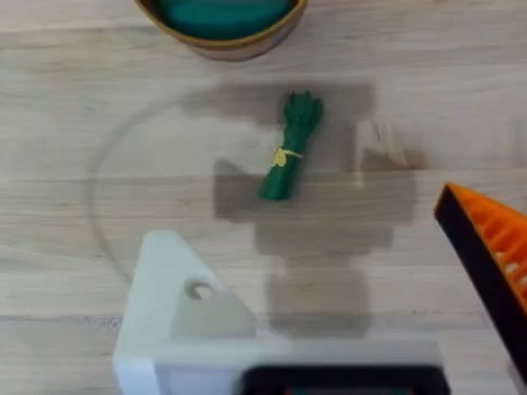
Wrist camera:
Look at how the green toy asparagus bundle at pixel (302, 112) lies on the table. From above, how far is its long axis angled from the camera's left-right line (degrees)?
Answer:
72
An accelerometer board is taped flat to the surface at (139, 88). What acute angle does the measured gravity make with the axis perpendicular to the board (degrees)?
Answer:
0
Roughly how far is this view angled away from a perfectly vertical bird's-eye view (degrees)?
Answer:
1
